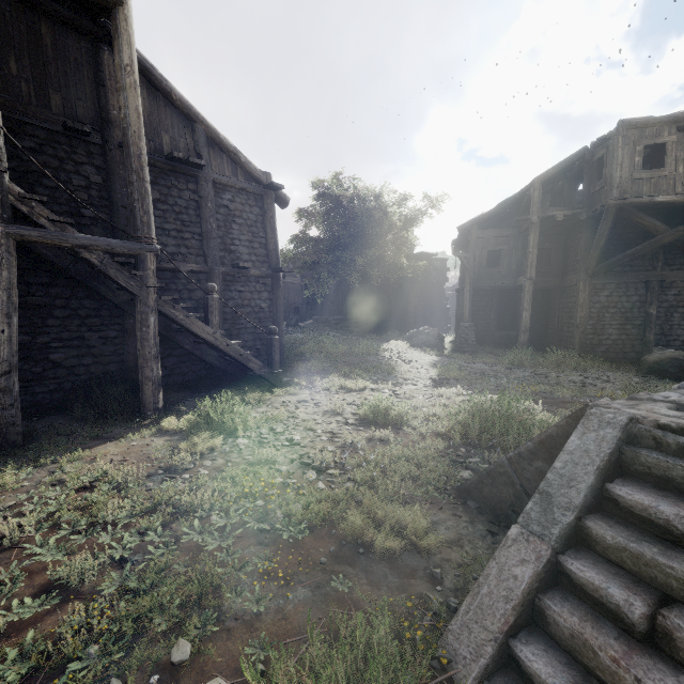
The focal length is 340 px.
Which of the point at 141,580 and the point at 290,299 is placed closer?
the point at 141,580

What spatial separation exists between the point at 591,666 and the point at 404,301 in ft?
104

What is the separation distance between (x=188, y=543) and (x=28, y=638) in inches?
50.5

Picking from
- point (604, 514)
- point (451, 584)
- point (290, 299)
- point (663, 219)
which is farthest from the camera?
point (290, 299)

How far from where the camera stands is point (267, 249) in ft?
40.6

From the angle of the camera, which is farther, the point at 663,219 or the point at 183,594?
the point at 663,219

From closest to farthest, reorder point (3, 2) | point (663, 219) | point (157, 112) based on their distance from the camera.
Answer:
point (3, 2), point (157, 112), point (663, 219)

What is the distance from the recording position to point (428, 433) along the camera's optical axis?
6.72 m

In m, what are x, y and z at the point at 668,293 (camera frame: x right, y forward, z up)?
(14.00, 14.66, 2.09)

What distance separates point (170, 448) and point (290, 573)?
3644mm

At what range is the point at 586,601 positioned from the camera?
226 cm

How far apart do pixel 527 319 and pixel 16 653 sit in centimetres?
1819

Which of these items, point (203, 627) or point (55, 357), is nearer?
point (203, 627)

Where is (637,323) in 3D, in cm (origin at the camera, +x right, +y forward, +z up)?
(1299, 1504, 82)

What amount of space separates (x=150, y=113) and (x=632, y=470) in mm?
12483

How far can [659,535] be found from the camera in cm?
224

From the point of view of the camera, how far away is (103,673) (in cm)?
230

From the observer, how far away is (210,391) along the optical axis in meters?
9.96

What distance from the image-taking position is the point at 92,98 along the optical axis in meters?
8.45

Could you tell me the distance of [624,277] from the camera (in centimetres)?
1502

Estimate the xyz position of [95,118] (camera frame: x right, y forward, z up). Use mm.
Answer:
(-6134, 8516, 5575)

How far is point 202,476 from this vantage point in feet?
15.4

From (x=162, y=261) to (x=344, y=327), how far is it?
20.4 metres
